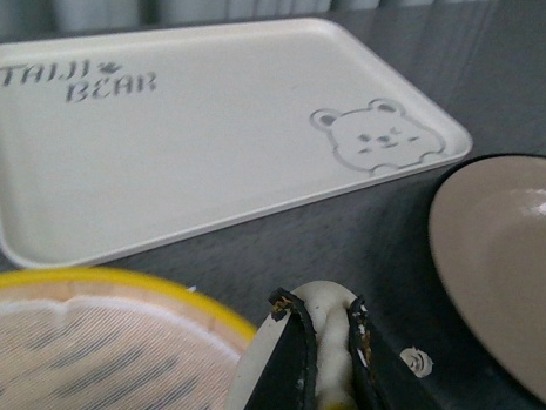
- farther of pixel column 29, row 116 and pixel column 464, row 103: pixel column 464, row 103
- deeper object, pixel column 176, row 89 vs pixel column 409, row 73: pixel column 409, row 73
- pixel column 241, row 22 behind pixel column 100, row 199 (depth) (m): 0.238
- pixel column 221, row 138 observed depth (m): 0.392
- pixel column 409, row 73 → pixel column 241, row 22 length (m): 0.204
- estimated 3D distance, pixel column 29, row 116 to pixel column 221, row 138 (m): 0.153
